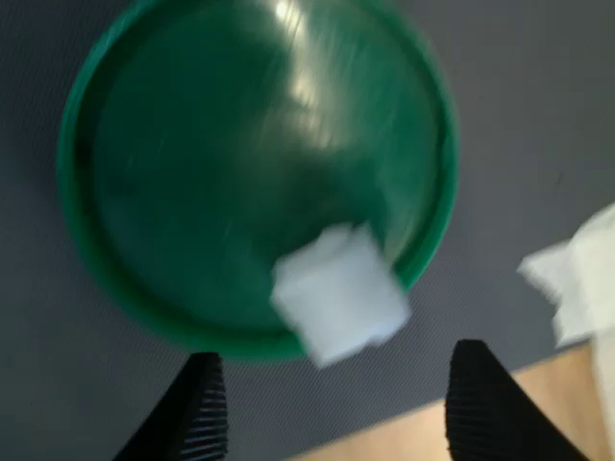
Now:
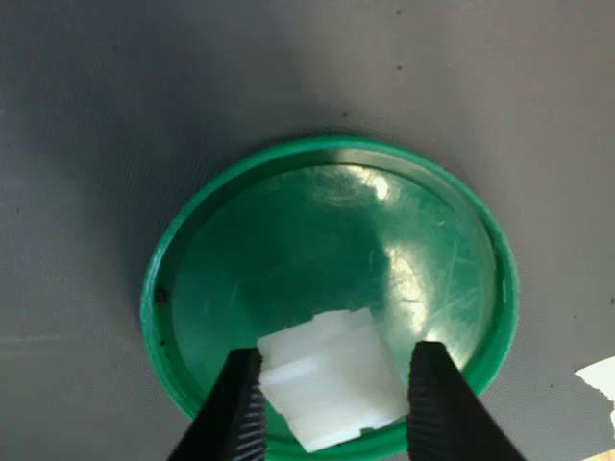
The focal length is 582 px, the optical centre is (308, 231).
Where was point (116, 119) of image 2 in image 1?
out of view
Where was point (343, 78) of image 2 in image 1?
out of view
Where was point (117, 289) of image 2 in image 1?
[40, 113]
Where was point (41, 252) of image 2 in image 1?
out of view
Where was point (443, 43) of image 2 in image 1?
out of view
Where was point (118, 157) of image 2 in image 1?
out of view
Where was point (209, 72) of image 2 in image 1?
out of view
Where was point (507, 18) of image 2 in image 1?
out of view
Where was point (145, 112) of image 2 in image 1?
out of view
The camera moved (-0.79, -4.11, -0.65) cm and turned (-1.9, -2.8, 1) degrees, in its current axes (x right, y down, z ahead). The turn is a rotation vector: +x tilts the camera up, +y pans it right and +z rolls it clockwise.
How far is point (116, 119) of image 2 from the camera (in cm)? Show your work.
In image 1: out of view, so can't triangulate
Depth by eye ≈ 12.0 cm
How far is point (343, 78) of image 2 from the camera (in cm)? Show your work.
In image 1: out of view, so can't triangulate
Depth by eye ≈ 12.0 cm
